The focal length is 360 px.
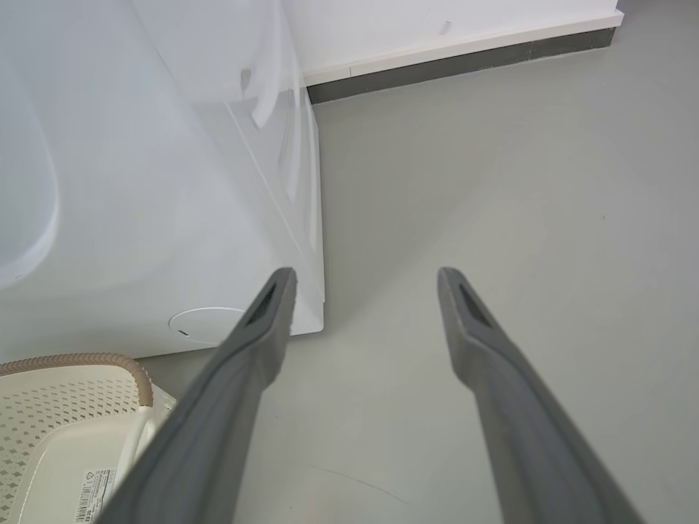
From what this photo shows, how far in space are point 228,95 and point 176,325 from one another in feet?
0.916

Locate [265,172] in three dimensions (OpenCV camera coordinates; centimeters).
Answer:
(-7.8, -8.3, 33.4)

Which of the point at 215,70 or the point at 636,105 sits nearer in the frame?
the point at 215,70

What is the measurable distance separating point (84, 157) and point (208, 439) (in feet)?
0.784

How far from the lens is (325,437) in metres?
0.438

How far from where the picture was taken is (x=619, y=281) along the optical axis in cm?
47.1

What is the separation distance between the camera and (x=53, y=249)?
29.7cm

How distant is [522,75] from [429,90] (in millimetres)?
205

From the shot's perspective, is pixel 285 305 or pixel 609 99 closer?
pixel 285 305

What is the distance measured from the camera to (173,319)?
415 mm

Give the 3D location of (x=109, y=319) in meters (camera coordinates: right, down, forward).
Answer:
(-0.268, 0.064, 0.403)

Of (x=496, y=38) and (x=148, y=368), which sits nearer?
(x=148, y=368)

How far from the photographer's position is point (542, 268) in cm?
50.5

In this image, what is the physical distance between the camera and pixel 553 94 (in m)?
0.709

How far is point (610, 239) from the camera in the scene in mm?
509

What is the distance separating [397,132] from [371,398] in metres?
0.531

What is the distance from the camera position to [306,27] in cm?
72.0

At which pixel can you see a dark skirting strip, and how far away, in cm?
(464,61), 77.9 cm
